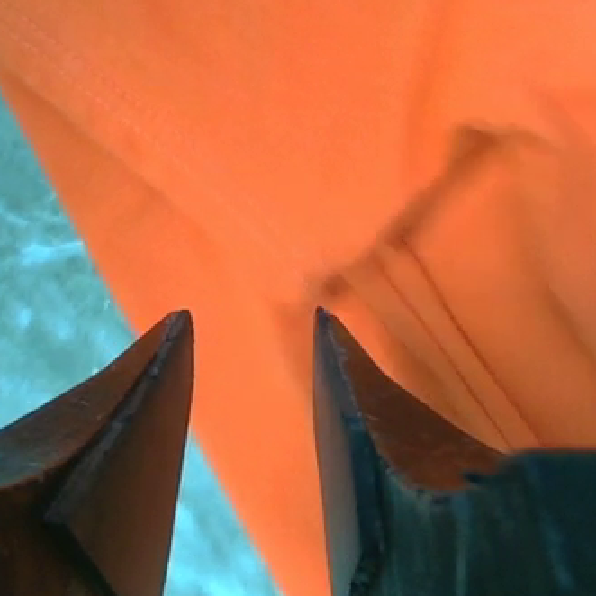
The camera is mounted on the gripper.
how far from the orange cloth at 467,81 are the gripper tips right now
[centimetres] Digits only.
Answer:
8.0
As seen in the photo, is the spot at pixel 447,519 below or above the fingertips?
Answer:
below
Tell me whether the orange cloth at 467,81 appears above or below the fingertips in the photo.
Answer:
above
